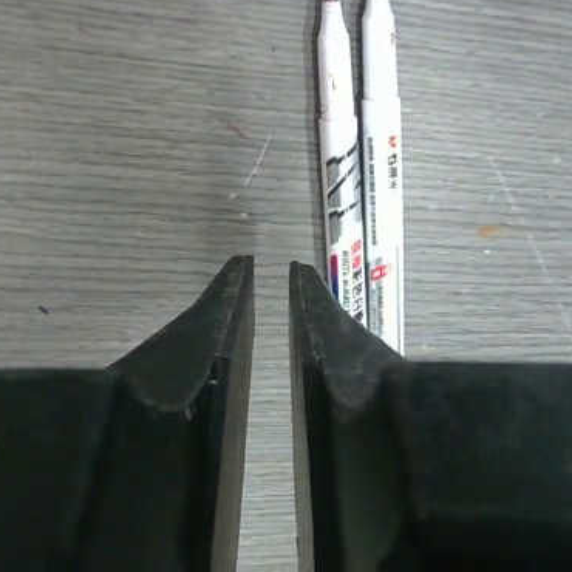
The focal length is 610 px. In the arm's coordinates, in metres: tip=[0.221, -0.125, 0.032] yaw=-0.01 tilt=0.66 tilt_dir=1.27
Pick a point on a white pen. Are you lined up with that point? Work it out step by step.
White pen: at (336, 119)
Spot straight below the gripper: (251, 245)
Offset right in the image ≈ 0.023 m
Offset up in the image ≈ 0.035 m
Image right, in the arm's axes = (cos(yaw), sin(yaw)) = (cos(-0.01), sin(-0.01)) = (1.000, -0.010)
Image up, in the arm's axes = (-sin(yaw), cos(yaw)) = (0.010, 1.000)
Move = offset right · image right + offset up · image up = 0.023 · (1.000, -0.010) + 0.035 · (0.010, 1.000) = (0.023, 0.035) m
Target = tip + move = (0.221, -0.125) + (0.023, 0.035) = (0.244, -0.090) m
Length of the move = √(0.023² + 0.035²) = 0.042 m
Lined up (within 0.02 m)? 0.042 ≥ 0.02, so no
